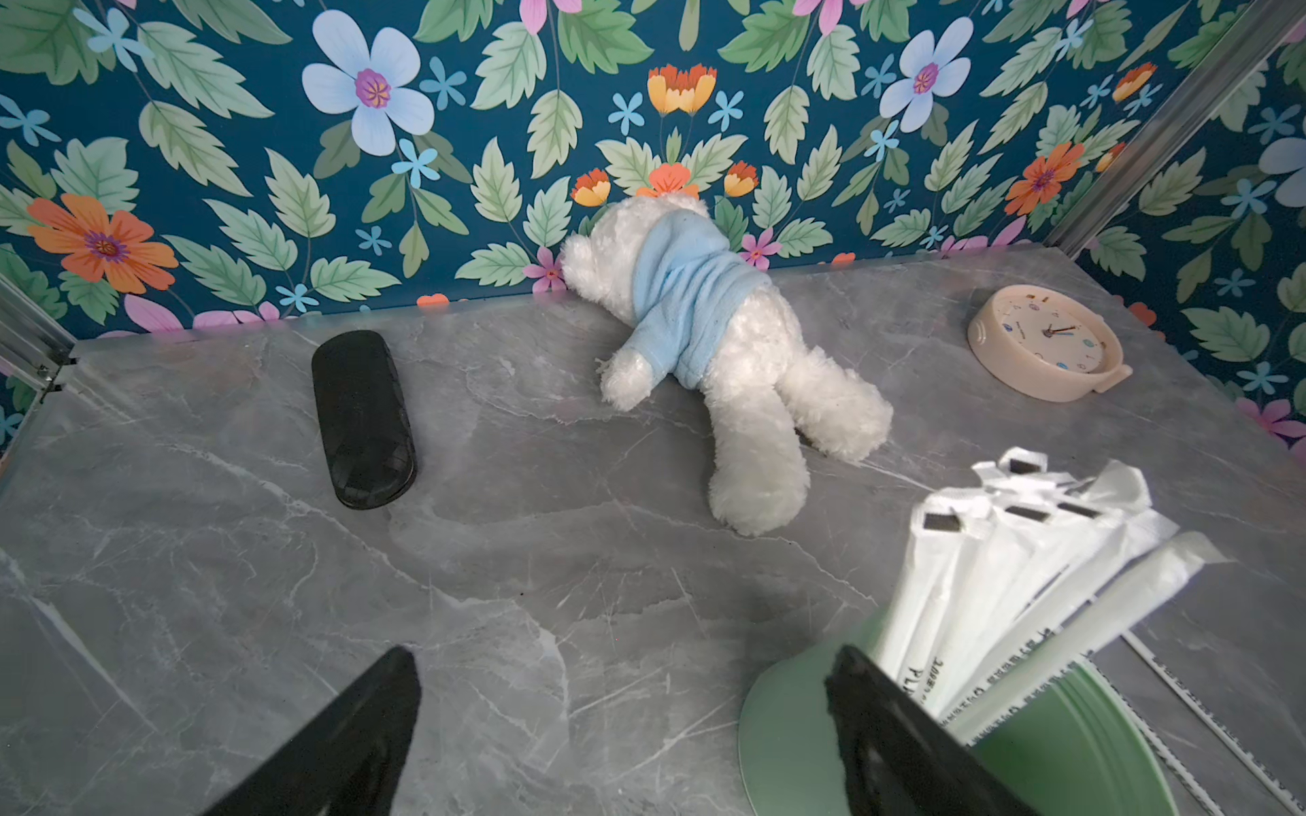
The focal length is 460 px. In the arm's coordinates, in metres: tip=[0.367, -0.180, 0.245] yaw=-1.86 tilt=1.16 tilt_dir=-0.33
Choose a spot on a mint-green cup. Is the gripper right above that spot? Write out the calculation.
Mint-green cup: pixel (1068, 752)
Where the gripper would land: (599, 760)
Error right in the image ~ 0.168 m
Error up in the image ~ -0.006 m
Image right, in the arm's axes = (cos(yaw), sin(yaw)) = (cos(-1.86), sin(-1.86)) = (-0.285, -0.958)
Image up, in the arm's axes = (-sin(yaw), cos(yaw)) = (0.958, -0.285)
Move = error right * image right + error up * image up = 0.168 * (-0.285, -0.958) + (-0.006) * (0.958, -0.285) = (-0.054, -0.159) m
Target = tip + move = (0.367, -0.180) + (-0.054, -0.159) = (0.313, -0.339) m
Length of the move = sqrt((-0.054)**2 + (-0.159)**2) = 0.168 m
Lined up (within 0.02 m)? 0.168 >= 0.02, so no
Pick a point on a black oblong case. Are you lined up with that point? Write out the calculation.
Black oblong case: pixel (369, 449)
Where the gripper would land: (599, 760)
Error right in the image ~ -0.181 m
Error up in the image ~ 0.177 m
Image right, in the arm's axes = (cos(yaw), sin(yaw)) = (cos(-1.86), sin(-1.86)) = (-0.285, -0.958)
Image up, in the arm's axes = (-sin(yaw), cos(yaw)) = (0.958, -0.285)
Move = error right * image right + error up * image up = -0.181 * (-0.285, -0.958) + 0.177 * (0.958, -0.285) = (0.221, 0.123) m
Target = tip + move = (0.367, -0.180) + (0.221, 0.123) = (0.588, -0.057) m
Length of the move = sqrt(0.221**2 + 0.123**2) = 0.253 m
Lined up (within 0.02 m)? 0.253 >= 0.02, so no
